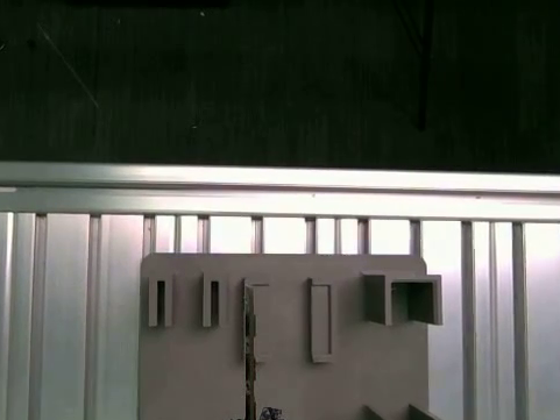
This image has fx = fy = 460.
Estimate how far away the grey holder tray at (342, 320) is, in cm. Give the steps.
Actual size ≈ 20.7 cm
Edges: (140, 369), (427, 371)
Size in the image = √((427 - 140)² + (371 - 369)²) = 287 px
Depth = focal length · actual size / size in the image = 460 · 20.7 / 287 = 33.2 cm
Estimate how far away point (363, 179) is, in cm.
34.4
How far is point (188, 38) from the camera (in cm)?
117.8
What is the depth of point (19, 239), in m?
0.33
